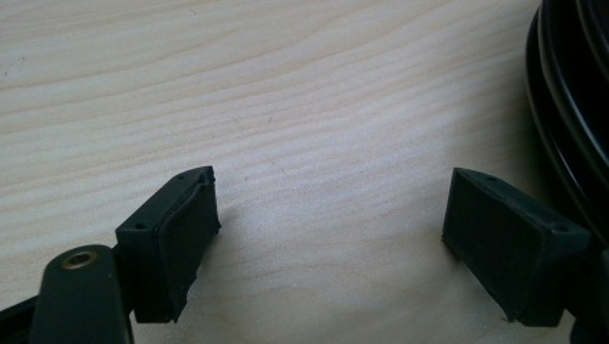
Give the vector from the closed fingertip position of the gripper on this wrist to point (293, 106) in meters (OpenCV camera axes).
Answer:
(-0.014, -0.035, 0.017)

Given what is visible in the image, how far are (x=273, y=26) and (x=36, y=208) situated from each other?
126 millimetres

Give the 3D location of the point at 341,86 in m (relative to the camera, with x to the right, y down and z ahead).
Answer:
(0.016, -0.037, 0.135)

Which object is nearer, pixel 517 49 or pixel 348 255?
pixel 348 255

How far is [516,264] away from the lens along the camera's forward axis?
0.217ft

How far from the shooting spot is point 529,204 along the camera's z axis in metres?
0.069

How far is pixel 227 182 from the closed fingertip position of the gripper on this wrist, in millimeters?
38

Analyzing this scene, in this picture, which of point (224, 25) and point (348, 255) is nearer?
point (348, 255)

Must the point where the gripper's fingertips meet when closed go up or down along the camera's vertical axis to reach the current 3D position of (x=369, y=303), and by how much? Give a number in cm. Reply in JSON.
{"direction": "down", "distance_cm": 3.2}

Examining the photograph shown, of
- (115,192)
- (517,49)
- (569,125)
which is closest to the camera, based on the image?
(569,125)

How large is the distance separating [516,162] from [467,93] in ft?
0.117

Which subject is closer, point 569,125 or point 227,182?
point 569,125

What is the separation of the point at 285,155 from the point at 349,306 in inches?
2.25

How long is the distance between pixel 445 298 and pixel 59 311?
3.74 inches

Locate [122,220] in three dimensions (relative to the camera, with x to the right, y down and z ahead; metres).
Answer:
(-0.063, 0.017, 0.107)

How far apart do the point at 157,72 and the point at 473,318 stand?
0.508 feet

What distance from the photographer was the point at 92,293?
5.4cm

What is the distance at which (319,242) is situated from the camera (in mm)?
103

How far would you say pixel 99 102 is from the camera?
133 millimetres

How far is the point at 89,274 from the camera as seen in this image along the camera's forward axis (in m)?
0.058

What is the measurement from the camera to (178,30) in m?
0.154

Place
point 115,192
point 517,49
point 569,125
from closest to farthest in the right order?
1. point 569,125
2. point 115,192
3. point 517,49

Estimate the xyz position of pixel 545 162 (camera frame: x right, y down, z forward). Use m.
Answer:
(0.091, -0.004, 0.117)

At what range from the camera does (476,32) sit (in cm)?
15.2

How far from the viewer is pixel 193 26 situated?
0.511ft

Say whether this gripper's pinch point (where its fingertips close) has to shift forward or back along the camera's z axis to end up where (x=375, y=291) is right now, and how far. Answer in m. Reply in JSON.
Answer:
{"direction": "back", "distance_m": 0.018}

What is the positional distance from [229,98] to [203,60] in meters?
0.027
